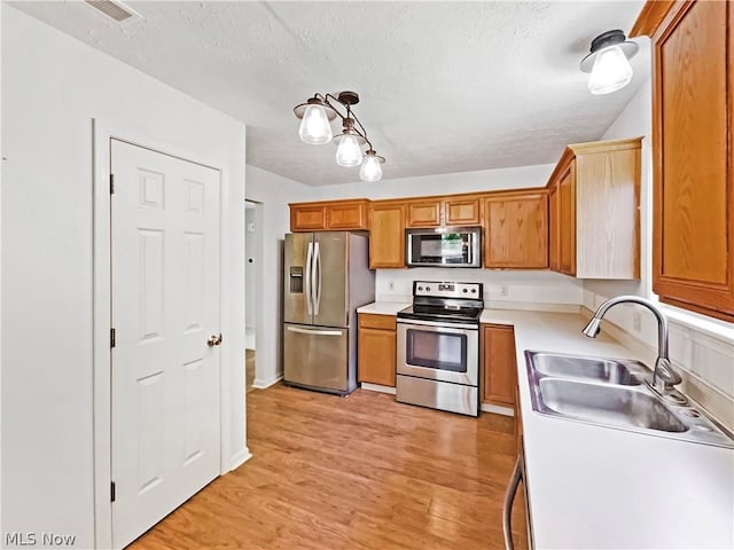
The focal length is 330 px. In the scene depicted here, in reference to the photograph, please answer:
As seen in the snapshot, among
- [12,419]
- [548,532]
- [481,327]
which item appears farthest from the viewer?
[481,327]

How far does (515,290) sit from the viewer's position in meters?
3.55

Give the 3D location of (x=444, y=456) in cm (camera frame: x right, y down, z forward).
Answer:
(57, 133, 241)

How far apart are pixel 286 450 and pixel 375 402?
1.08m

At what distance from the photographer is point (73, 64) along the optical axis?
4.76ft

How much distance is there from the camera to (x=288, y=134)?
2551 mm

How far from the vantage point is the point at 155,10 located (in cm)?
130

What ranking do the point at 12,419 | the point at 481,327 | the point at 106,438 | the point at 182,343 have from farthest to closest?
1. the point at 481,327
2. the point at 182,343
3. the point at 106,438
4. the point at 12,419

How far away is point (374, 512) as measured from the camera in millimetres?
1873

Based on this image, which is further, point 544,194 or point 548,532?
point 544,194

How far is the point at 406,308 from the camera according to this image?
3.62 meters

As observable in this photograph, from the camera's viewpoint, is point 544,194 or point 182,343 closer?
point 182,343

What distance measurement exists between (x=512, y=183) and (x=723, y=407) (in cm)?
283

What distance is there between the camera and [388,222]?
374 cm

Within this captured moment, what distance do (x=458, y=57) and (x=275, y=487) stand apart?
264cm

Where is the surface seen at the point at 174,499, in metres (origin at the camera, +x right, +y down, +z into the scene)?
(-1.10, 1.29, 1.88)

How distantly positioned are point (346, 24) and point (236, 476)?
2631 mm

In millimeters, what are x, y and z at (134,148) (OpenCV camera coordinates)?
(-1177, -642, 1663)

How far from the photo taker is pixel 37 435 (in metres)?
1.35

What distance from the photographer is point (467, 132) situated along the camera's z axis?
252 cm

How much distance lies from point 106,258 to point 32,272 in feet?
0.86

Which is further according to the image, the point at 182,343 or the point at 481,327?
the point at 481,327

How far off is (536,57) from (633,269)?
3.94ft
